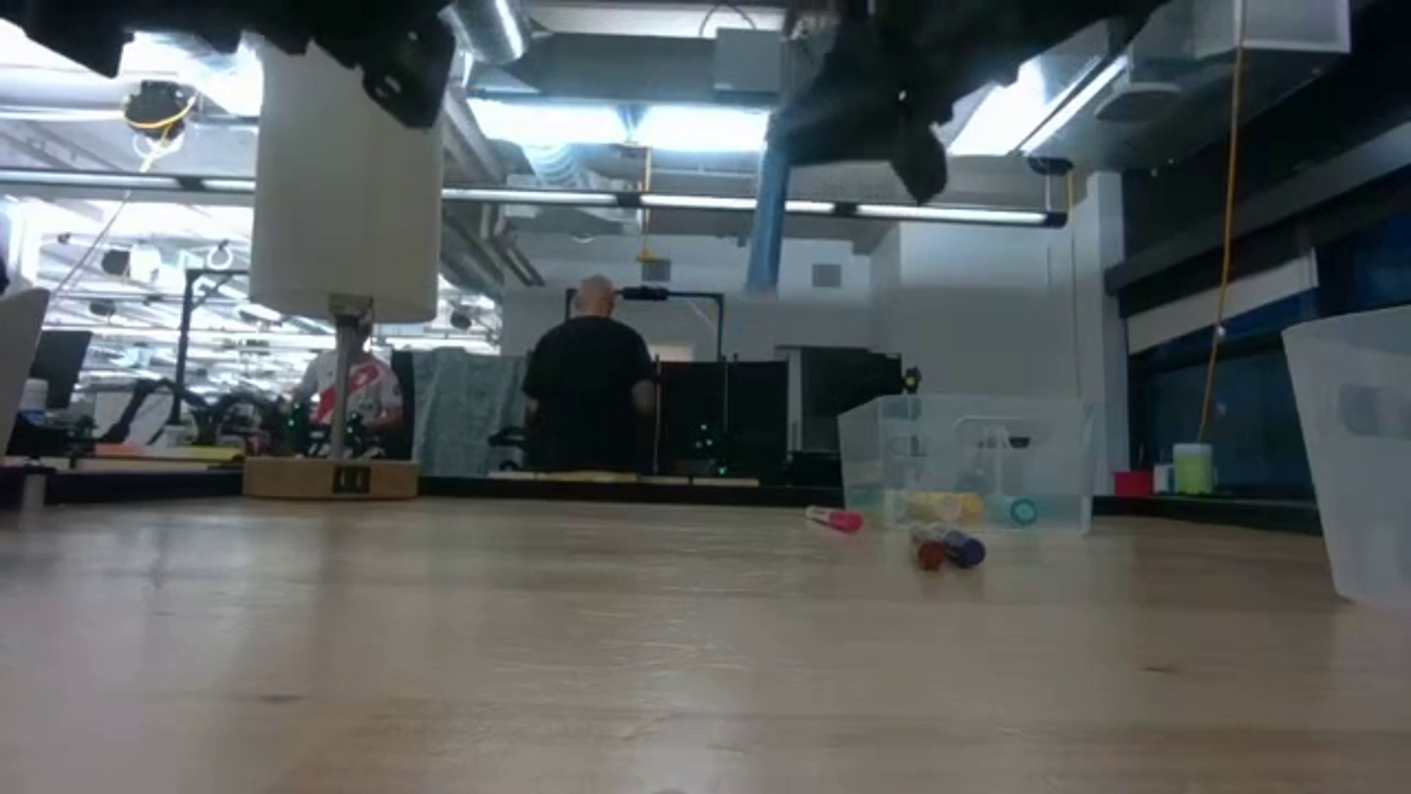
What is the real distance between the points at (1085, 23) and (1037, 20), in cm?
3.4
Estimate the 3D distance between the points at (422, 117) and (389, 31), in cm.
6.5
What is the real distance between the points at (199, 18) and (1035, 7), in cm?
40.4
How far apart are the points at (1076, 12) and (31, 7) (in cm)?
50.5
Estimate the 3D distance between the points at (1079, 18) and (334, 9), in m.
0.378
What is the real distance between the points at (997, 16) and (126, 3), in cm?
41.5
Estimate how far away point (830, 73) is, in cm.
41.5
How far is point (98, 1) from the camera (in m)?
0.313
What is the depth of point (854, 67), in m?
0.413
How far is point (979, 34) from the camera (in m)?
0.391
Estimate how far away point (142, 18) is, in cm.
31.8
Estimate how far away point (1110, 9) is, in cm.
40.0
